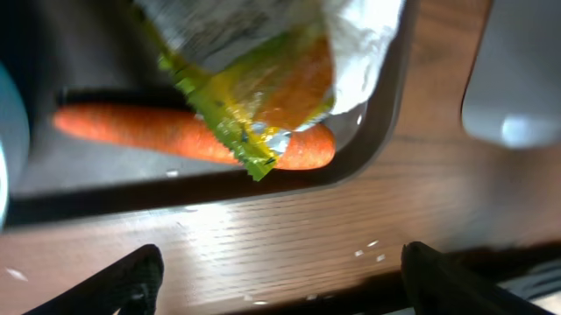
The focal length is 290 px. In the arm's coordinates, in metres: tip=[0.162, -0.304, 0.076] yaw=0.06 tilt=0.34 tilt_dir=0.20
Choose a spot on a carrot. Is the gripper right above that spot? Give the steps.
Carrot: pixel (159, 129)
Going straight down, the gripper lands at: (234, 161)
Gap right in the image ≈ -0.036 m
Gap up in the image ≈ 0.028 m
Image right, in the arm's axes = (cos(yaw), sin(yaw)) = (cos(0.06), sin(0.06)) = (0.998, 0.060)
Image up, in the arm's axes = (-sin(yaw), cos(yaw)) = (-0.060, 0.998)
Move = gap right × image right + gap up × image up = -0.036 × (0.998, 0.060) + 0.028 × (-0.060, 0.998) = (-0.038, 0.026) m
New position = tip + move = (0.162, -0.304) + (-0.038, 0.026) = (0.124, -0.278) m
Distance to move = √((-0.038)² + 0.026²) = 0.046 m
Lined up (within 0.02 m)? 0.046 ≥ 0.02, so no
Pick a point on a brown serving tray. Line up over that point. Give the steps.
Brown serving tray: pixel (86, 178)
Going straight down, the gripper lands at: (234, 161)
Gap right in the image ≈ -0.077 m
Gap up in the image ≈ 0.000 m
Image right, in the arm's axes = (cos(yaw), sin(yaw)) = (cos(0.06), sin(0.06)) = (0.998, 0.060)
Image up, in the arm's axes = (-sin(yaw), cos(yaw)) = (-0.060, 0.998)
Move = gap right × image right + gap up × image up = -0.077 × (0.998, 0.060) + 0.000 × (-0.060, 0.998) = (-0.077, -0.005) m
New position = tip + move = (0.162, -0.304) + (-0.077, -0.005) = (0.085, -0.309) m
Distance to move = √((-0.077)² + (-0.005)²) = 0.077 m
Already lined up (within 0.02 m)? 0.077 ≥ 0.02, so no
